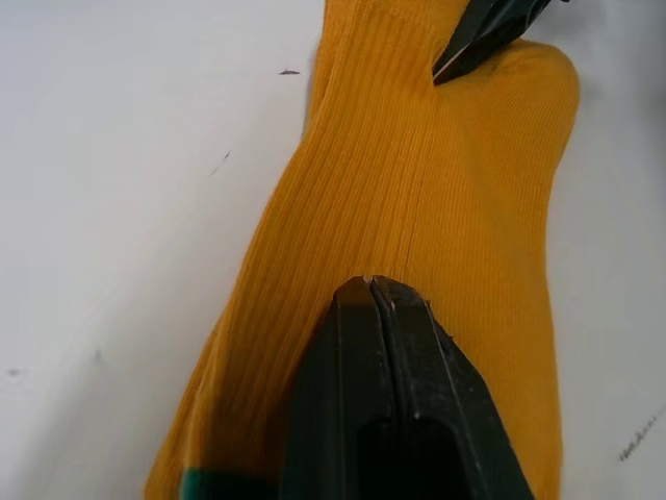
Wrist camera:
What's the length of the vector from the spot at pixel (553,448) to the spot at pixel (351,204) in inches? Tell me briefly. I get 2.9 in.
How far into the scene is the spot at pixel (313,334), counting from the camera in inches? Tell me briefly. It's roughly 3.4 in from the lens.
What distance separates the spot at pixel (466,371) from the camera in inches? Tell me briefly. It's roughly 2.6 in from the lens.
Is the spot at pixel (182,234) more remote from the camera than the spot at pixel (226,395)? yes
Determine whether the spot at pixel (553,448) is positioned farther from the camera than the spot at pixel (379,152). no
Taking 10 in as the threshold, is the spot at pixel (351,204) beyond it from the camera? no
